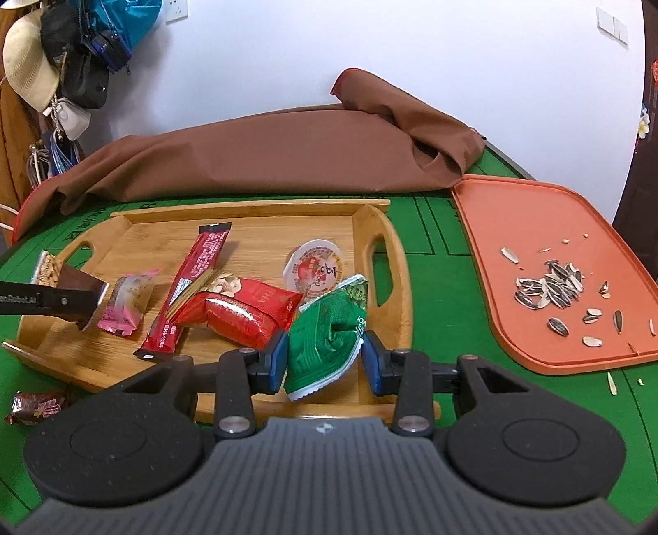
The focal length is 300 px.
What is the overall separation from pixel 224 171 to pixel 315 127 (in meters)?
0.166

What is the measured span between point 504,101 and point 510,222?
0.677 metres

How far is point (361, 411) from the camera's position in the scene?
0.472 feet

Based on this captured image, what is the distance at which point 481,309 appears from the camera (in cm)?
23.4

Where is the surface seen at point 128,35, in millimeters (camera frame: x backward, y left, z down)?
(-573, 580, -669)

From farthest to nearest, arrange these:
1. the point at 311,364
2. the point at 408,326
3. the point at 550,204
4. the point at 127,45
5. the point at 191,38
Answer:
the point at 191,38 > the point at 127,45 > the point at 550,204 > the point at 408,326 > the point at 311,364

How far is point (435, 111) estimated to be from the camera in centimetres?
47.1

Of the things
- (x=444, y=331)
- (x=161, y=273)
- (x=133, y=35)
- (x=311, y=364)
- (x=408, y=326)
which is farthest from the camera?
(x=133, y=35)

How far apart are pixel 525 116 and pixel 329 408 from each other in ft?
3.373

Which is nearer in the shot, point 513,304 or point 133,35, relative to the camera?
point 513,304

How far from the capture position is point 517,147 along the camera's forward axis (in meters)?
0.813

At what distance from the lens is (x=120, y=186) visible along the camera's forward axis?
42.8cm

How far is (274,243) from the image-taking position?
1.002 ft

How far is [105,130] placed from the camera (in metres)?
0.902

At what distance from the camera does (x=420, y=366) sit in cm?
8.5

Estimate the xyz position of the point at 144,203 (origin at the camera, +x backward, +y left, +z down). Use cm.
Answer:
(-43.9, 29.9, -9.7)

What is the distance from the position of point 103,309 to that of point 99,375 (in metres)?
0.098

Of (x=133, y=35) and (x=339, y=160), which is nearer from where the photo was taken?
(x=339, y=160)

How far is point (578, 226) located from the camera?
12.49 inches

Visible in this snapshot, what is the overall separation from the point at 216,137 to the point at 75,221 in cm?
31.2

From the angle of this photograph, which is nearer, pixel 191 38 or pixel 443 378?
pixel 443 378

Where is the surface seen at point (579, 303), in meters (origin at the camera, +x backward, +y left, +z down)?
(-0.215, -0.240, 0.039)
